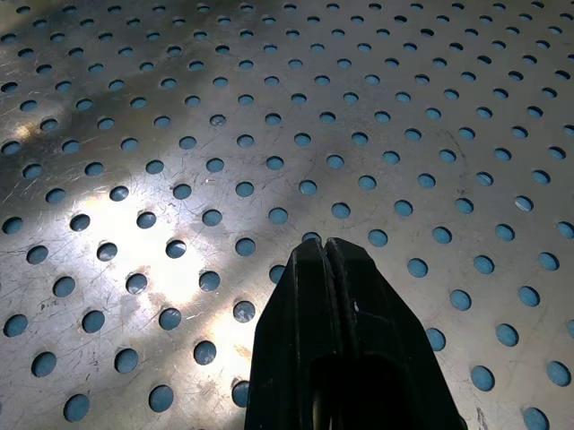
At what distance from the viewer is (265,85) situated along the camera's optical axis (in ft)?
0.623

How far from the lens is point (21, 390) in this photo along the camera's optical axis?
121mm

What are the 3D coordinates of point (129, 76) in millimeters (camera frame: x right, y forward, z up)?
(-83, 190, 77)

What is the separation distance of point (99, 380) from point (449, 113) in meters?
0.200

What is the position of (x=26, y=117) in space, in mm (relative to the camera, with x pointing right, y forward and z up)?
(-130, 176, 50)

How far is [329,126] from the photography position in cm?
17.8

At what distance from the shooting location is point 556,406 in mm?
125

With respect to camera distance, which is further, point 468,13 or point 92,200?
point 468,13

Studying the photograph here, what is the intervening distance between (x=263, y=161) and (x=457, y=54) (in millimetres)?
139

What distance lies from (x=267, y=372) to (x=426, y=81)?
0.624 feet

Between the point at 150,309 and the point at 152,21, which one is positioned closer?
the point at 150,309

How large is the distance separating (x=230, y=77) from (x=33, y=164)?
0.347 feet

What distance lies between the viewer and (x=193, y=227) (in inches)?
5.95

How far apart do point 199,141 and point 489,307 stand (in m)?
0.147

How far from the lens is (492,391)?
0.126m

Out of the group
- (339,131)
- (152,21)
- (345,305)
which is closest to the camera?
(345,305)

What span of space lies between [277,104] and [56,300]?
0.439ft

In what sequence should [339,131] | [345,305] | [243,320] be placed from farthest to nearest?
[339,131], [243,320], [345,305]

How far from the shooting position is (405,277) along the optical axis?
144 mm

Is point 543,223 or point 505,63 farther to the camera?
point 505,63

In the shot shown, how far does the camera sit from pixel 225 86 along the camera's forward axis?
0.619 ft

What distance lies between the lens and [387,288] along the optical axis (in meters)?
0.074

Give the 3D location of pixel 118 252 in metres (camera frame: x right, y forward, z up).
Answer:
(-0.068, 0.145, -0.015)
